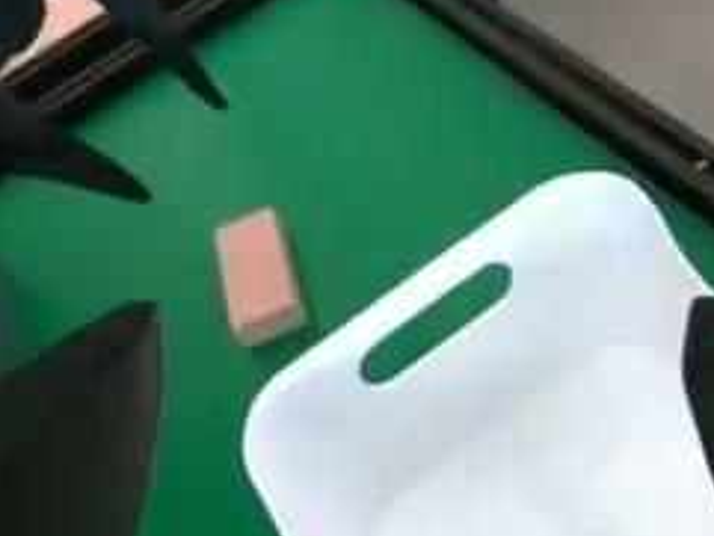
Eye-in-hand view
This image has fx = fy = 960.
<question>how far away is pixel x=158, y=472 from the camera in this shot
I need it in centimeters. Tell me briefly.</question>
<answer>Close to 38.3 cm.</answer>
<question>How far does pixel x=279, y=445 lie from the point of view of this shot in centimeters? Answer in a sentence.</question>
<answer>I'd say 27.7 cm.</answer>
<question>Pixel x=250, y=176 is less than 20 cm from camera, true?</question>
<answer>No.</answer>
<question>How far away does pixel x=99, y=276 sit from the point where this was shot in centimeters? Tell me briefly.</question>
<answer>46.8 cm.</answer>
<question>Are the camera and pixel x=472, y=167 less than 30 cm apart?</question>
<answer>No.</answer>
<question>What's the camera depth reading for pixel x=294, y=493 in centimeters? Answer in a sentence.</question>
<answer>It's roughly 27.1 cm from the lens.</answer>
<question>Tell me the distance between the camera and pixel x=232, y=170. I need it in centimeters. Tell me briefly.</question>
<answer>Approximately 48.2 cm.</answer>
